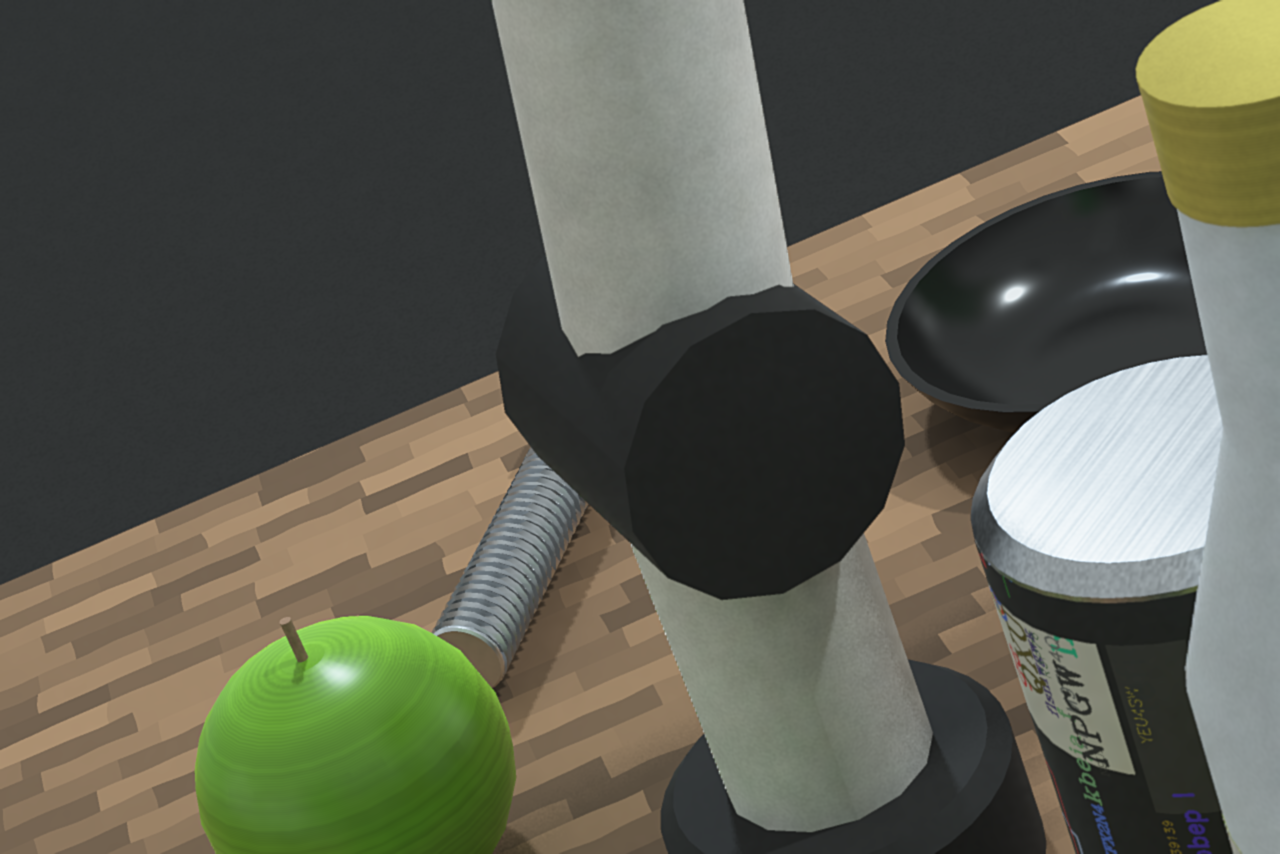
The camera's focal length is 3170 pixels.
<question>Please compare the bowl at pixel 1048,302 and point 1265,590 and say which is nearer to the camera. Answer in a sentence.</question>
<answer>Point 1265,590 is nearer.</answer>
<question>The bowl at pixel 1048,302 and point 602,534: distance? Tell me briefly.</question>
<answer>Straight line: 12.8 centimetres.</answer>
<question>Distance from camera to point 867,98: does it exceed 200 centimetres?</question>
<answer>yes</answer>
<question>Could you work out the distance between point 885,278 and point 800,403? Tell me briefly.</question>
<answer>Straight line: 30.3 centimetres.</answer>
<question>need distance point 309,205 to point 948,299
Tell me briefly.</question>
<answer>approx 206.1 centimetres</answer>
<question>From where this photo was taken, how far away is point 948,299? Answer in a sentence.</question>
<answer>The camera is 80.1 centimetres from point 948,299.</answer>
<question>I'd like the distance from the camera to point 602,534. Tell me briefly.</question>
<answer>Looks like 79.2 centimetres.</answer>
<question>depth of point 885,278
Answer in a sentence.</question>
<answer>The depth is 85.5 centimetres.</answer>
